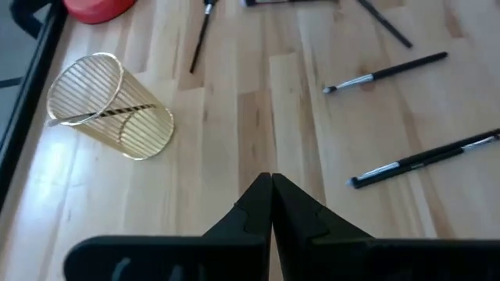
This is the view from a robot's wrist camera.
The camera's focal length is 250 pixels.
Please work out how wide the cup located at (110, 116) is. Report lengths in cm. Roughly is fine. 8 centimeters
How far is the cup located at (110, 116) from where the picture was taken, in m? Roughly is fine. 0.23 meters
